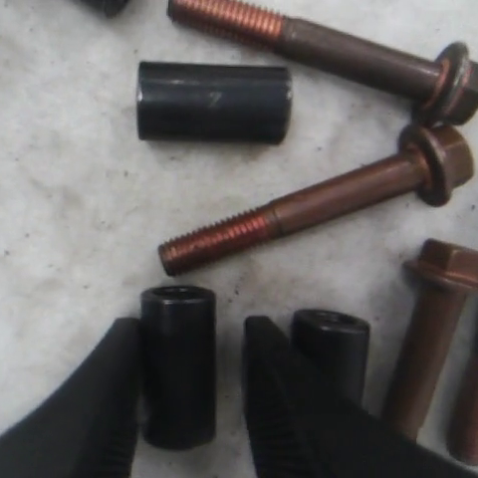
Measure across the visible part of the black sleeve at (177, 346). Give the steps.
Real span ≈ 3.5 cm
Edge pixels: (176, 285), (179, 449)
Span in the image = √((179 − 176)² + (449 − 285)²) = 164 px
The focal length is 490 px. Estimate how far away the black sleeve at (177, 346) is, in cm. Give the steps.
Depth = focal length × real span / span in the image = 490 × 3.5 / 164 = 10.5 cm
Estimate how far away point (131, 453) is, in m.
0.102
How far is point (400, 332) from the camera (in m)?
0.127
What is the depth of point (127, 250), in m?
0.122
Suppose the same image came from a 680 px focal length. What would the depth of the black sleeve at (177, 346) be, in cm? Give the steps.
Depth = focal length × real span / span in the image = 680 × 3.5 / 164 = 14.5 cm
